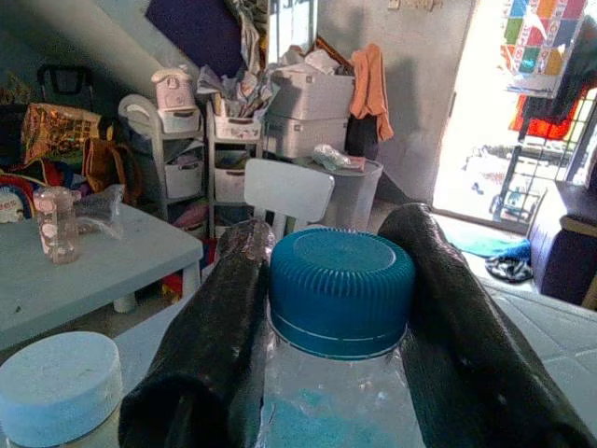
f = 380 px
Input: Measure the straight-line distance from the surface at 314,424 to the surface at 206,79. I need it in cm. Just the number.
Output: 151.6
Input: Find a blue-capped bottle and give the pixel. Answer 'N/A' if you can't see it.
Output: 340,289
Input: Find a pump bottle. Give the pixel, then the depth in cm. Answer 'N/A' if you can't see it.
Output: N/A
